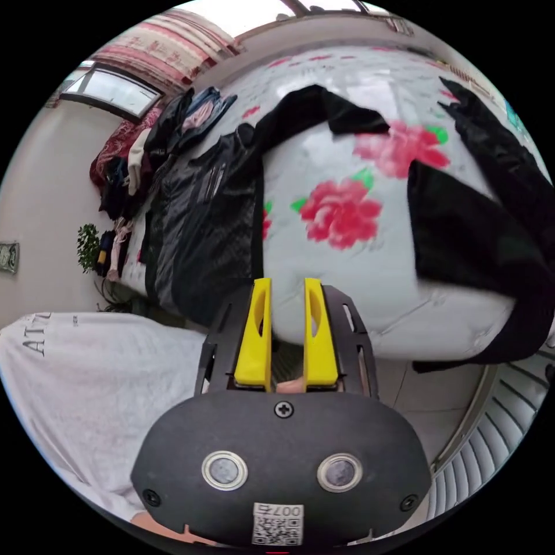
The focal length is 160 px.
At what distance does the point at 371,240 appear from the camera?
201mm

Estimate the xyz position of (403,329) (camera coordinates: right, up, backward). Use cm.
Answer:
(16.5, -6.7, -16.7)

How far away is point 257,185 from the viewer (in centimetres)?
30.2

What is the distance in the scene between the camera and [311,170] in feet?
0.855

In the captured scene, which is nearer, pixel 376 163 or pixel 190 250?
pixel 376 163

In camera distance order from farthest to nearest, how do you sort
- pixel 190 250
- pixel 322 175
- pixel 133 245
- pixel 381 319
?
pixel 133 245 > pixel 190 250 > pixel 322 175 > pixel 381 319

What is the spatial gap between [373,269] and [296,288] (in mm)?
112

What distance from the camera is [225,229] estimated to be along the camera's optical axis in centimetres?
32.4

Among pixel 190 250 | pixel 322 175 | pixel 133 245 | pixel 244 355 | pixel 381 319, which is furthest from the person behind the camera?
pixel 133 245

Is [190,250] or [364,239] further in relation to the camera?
[190,250]

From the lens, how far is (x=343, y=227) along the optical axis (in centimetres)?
22.2

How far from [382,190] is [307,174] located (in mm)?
135

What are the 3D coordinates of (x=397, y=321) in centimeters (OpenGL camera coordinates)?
(15.6, -5.5, -17.2)

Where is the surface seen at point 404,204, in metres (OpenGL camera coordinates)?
(0.186, 0.109, -0.182)

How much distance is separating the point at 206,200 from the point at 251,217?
0.182 metres

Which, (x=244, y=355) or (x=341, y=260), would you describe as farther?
(x=341, y=260)

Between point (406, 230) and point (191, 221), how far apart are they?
47.1cm

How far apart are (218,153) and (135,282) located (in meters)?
0.675

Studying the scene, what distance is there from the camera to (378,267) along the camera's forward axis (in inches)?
7.58

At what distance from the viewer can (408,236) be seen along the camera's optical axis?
17.6 cm

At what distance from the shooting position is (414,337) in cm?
16.0

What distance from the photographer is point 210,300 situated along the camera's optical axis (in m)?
0.321
